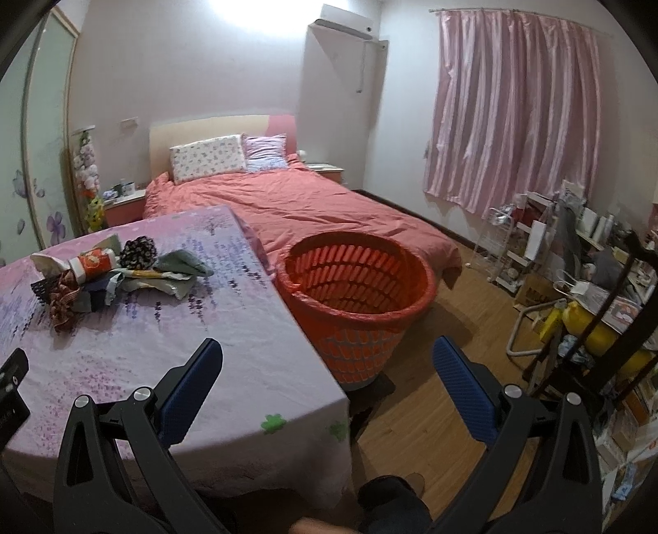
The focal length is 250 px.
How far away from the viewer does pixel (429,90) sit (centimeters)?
The camera is 205.3 cm from pixel (429,90).
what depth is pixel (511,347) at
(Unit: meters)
Approximately 1.149 m.
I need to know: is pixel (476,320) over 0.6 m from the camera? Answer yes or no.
Yes
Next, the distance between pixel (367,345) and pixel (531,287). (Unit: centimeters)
My estimate is 168.6 cm.
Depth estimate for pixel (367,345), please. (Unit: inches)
About 13.7 in.
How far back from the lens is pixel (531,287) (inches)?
Approximately 53.4 in.
